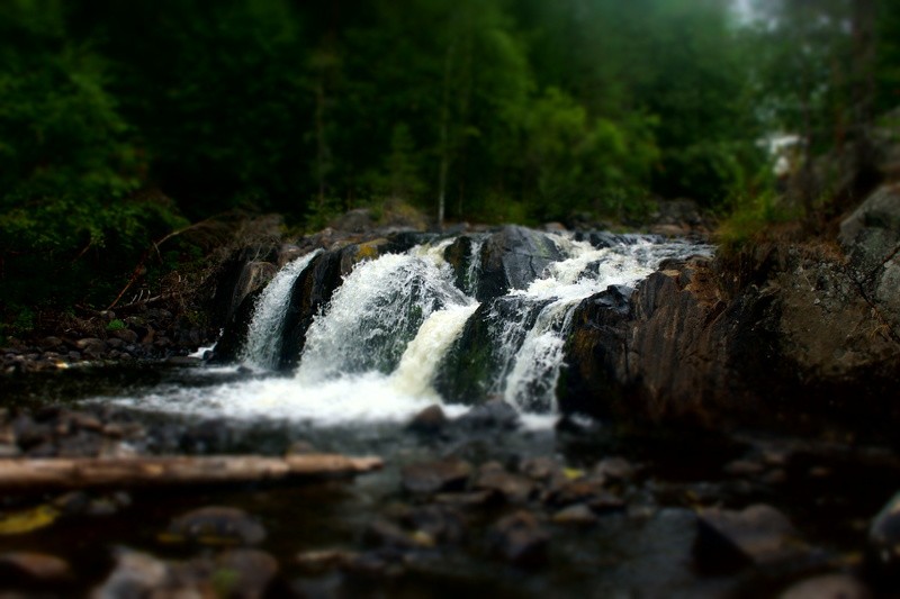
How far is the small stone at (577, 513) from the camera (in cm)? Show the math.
Edge pixels: (552, 515), (596, 515)
Actual size ~ 37.6 cm
Size in pixels = 596 - 552 = 44 px
Focal length ~ 620 px
Distance = focal length * actual size / size in pixels = 620 * 37.6 / 44 = 529.8 cm
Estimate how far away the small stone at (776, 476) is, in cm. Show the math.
Edge pixels: (761, 479), (786, 473)
Actual size ~ 25.4 cm
Size in pixels = sqrt((786 - 761)**2 + (479 - 473)**2) = 26 px
Distance = focal length * actual size / size in pixels = 620 * 25.4 / 26 = 605.7 cm
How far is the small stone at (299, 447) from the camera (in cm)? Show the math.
Edge pixels: (286, 451), (317, 450)
Actual size ~ 33.8 cm
Size in pixels = sqrt((317 - 286)**2 + (451 - 450)**2) = 31 px
Distance = focal length * actual size / size in pixels = 620 * 33.8 / 31 = 676.0 cm
